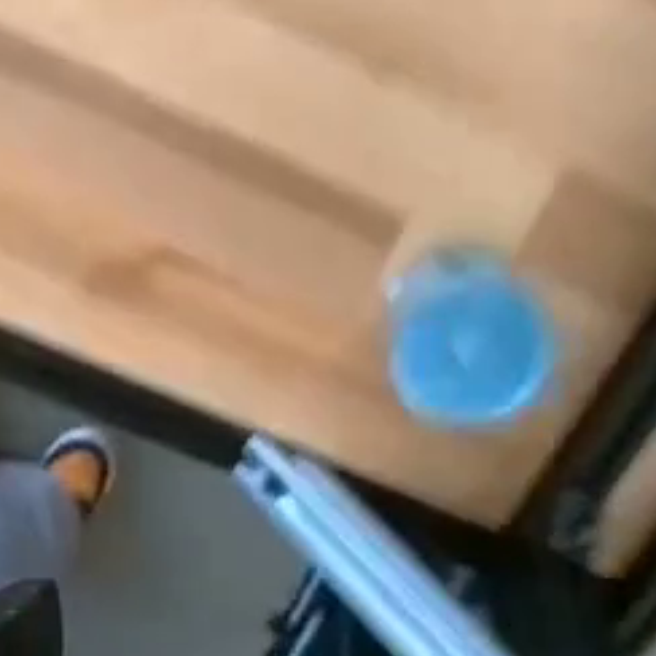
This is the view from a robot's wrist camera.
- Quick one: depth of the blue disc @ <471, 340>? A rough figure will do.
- Estimated at 27 cm.
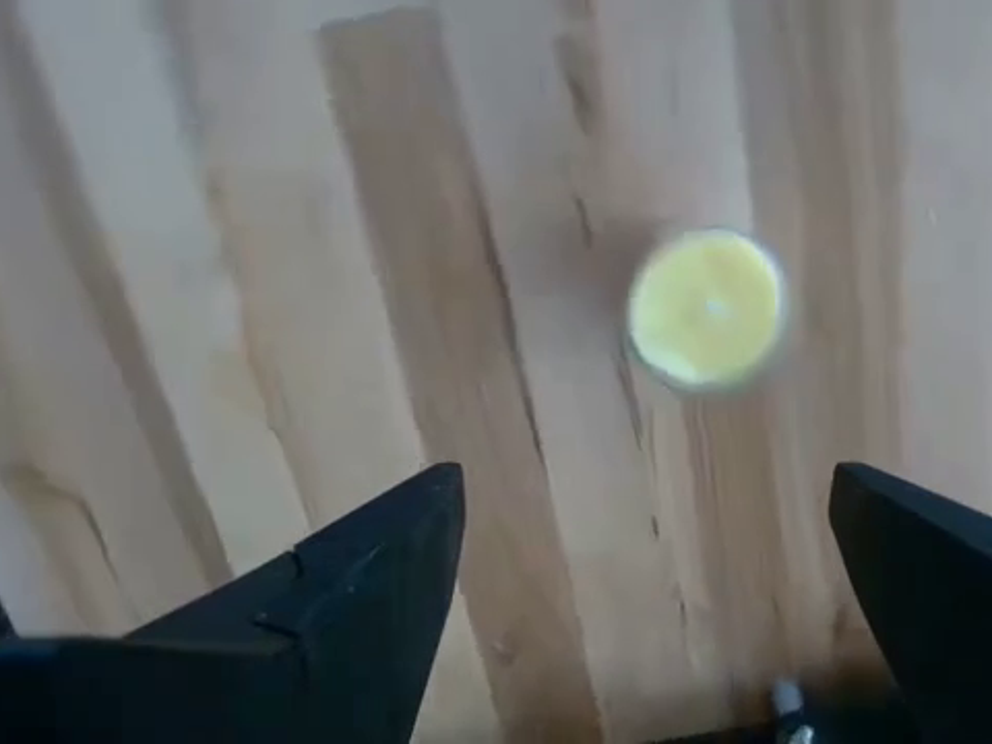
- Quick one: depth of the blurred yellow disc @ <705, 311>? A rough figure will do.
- Estimated at 20 cm.
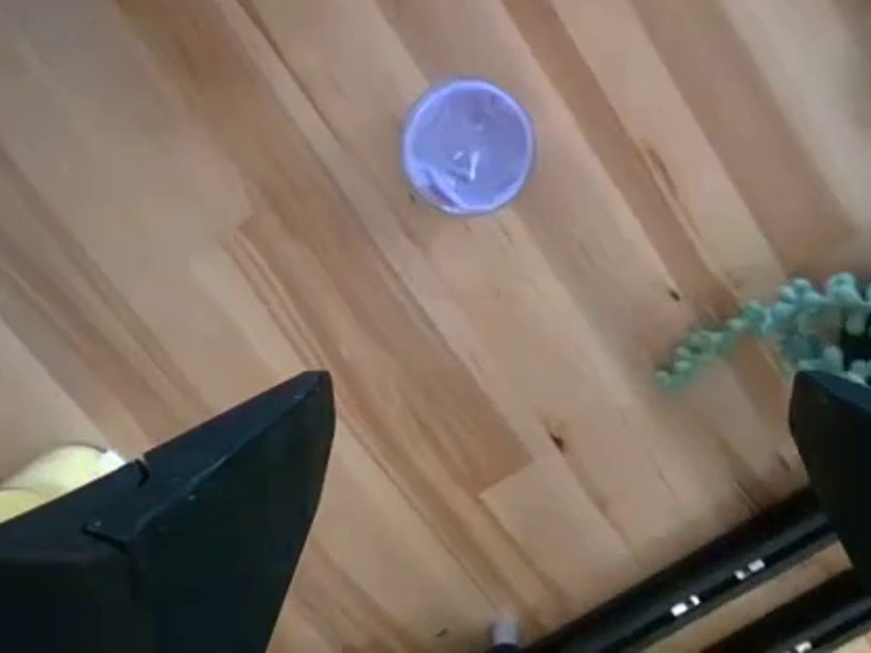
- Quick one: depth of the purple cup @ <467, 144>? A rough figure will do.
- Estimated at 26 cm.
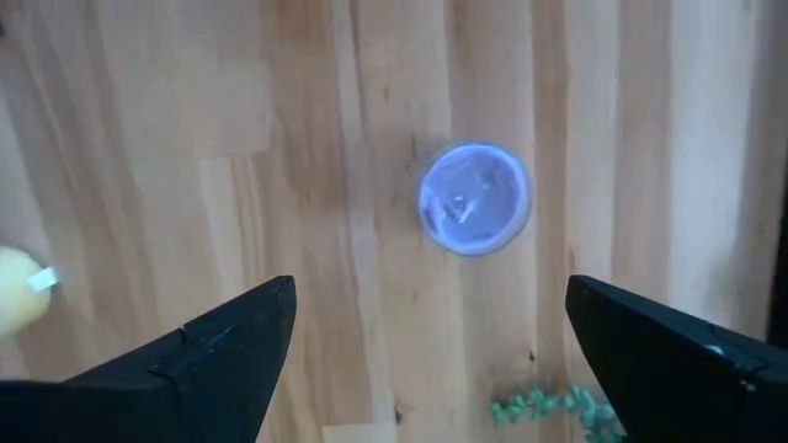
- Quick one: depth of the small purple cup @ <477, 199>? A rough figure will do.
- Estimated at 18 cm.
